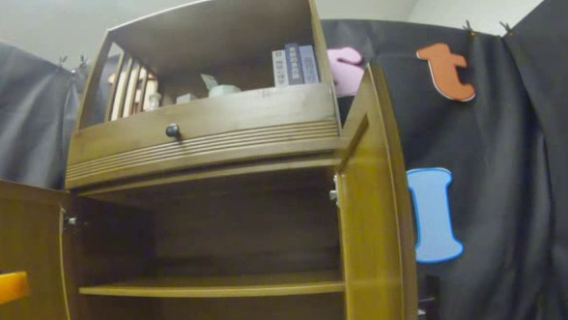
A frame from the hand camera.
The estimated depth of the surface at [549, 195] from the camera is 30.4 in.
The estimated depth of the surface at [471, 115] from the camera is 36.3 in.
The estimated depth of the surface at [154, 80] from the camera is 41.4 in.
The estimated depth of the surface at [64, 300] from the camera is 17.3 in.
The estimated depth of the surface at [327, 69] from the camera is 22.6 in.
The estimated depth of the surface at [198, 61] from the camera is 39.3 in.
